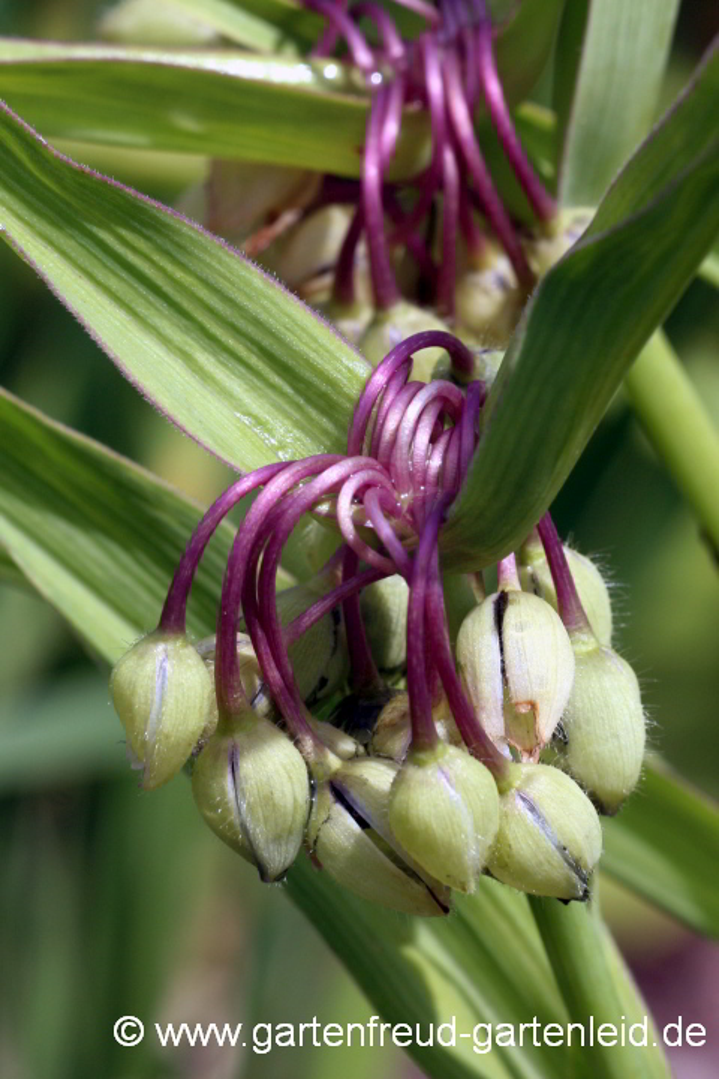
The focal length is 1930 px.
checking depth order, the pale green bud @ column 255, row 793 or the green stem @ column 598, row 991 nearer the camera? Answer in JSON.
Answer: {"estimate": "pale green bud"}
the green stem @ column 598, row 991, width
Use cm. Answer in JSON.
Answer: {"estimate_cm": 0.5}
How far from the camera would you say the purple pedicel @ column 238, row 580 is (cm)? Answer in JSON.
Answer: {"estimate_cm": 10.3}
